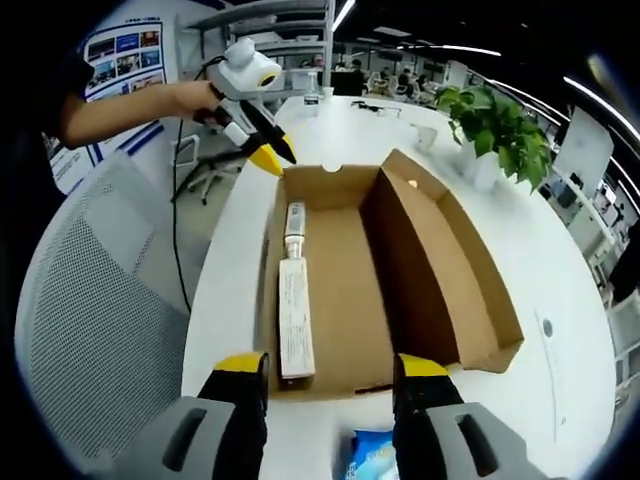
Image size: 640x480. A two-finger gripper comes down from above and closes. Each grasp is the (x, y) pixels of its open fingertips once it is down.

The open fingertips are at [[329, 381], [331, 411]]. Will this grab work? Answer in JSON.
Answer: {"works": true}

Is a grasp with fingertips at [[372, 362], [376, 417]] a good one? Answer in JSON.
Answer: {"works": true}

